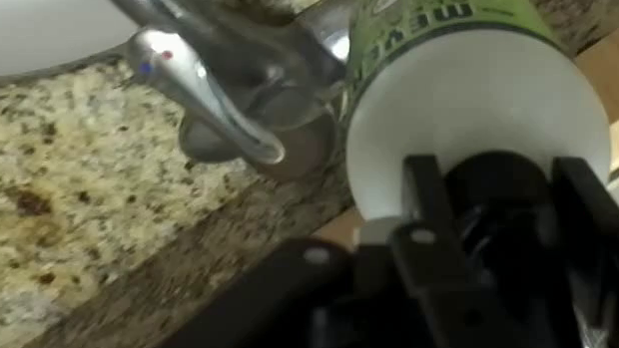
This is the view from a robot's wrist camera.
* **the point at [214, 288] distance from viewpoint (centimetres):** 40.5
* **estimated depth of the faucet at [231, 46] (centimetres):** 34.3
* **the point at [528, 105] z distance from camera (centimetres):** 15.9
* **the point at [122, 241] to the faucet at [231, 46] dist (centimetres):** 19.3
